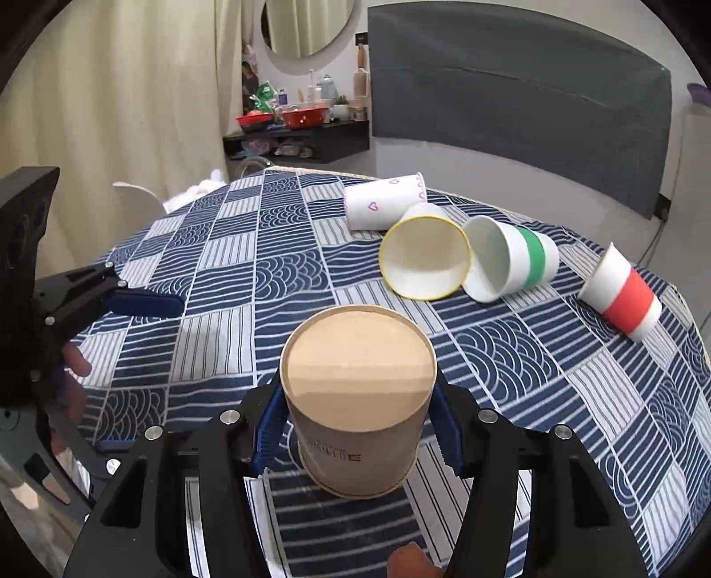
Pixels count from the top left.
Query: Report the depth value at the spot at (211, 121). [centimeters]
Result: 91.8 cm
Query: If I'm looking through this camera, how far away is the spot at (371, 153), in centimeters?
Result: 106.3 cm
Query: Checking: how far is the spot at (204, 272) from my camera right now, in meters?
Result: 0.271 m
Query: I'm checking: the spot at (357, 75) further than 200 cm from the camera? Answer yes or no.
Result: no
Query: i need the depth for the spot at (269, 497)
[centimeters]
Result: 11.3 cm
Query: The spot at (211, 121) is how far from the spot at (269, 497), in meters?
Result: 1.343 m
